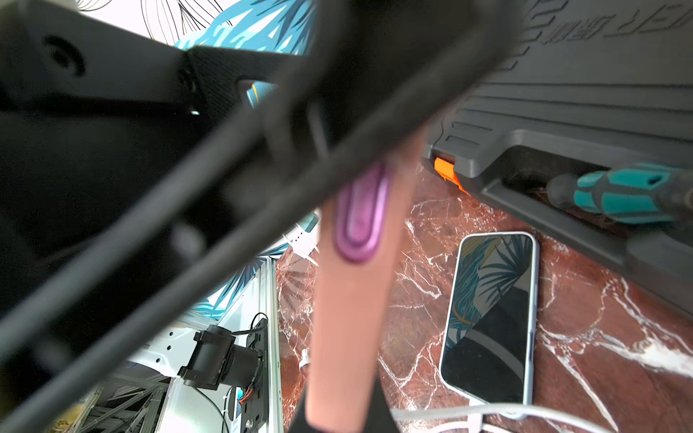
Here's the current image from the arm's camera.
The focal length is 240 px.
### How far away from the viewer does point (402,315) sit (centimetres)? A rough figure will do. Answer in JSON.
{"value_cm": 31}

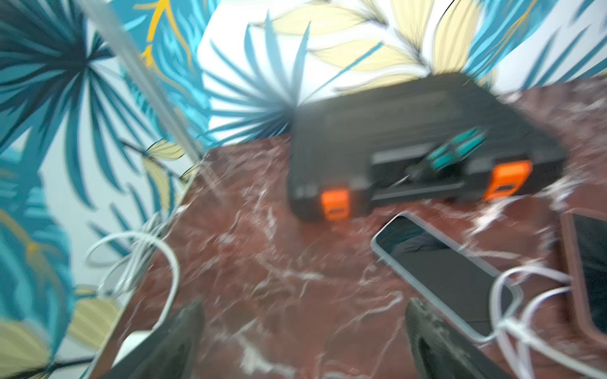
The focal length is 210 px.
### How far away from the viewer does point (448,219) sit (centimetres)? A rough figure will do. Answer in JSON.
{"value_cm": 31}

